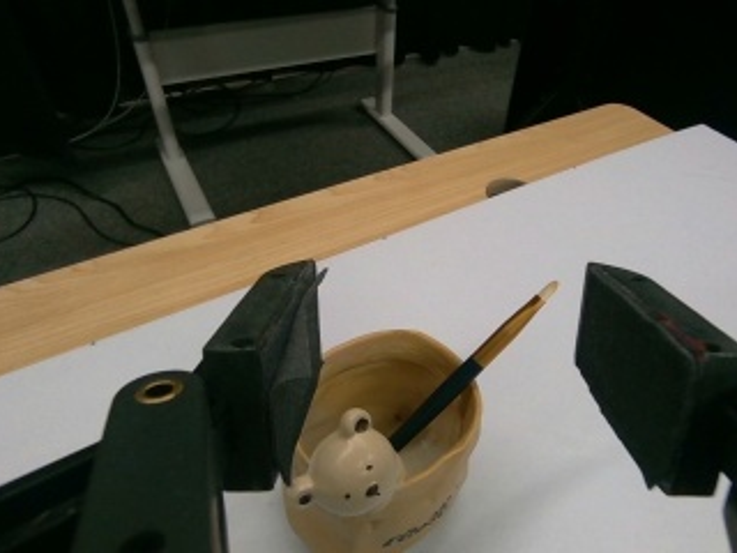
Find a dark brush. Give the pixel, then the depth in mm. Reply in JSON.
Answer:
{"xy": [473, 365], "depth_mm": 202}

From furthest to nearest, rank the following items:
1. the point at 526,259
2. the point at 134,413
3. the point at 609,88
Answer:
the point at 609,88, the point at 526,259, the point at 134,413

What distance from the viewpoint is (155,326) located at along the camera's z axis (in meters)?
0.32

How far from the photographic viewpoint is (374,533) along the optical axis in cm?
19.1

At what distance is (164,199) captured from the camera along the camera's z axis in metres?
1.54

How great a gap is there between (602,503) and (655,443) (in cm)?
20.2

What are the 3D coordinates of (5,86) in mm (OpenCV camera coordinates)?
(-881, -464, 1272)

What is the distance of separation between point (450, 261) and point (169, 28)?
4.482ft

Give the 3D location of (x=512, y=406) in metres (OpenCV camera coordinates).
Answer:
(0.082, 0.074, 0.280)

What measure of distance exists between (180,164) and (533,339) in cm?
147.1

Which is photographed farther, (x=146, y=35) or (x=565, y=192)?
(x=146, y=35)

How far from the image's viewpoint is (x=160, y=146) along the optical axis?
5.546 ft

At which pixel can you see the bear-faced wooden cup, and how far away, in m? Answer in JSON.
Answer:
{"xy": [392, 455], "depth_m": 0.162}

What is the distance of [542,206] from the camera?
15.95 inches

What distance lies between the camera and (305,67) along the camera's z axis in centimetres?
200.4

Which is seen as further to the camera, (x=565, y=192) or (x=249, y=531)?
(x=565, y=192)

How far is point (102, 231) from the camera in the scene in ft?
4.70

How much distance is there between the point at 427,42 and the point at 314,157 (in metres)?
0.85

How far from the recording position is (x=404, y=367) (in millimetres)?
228
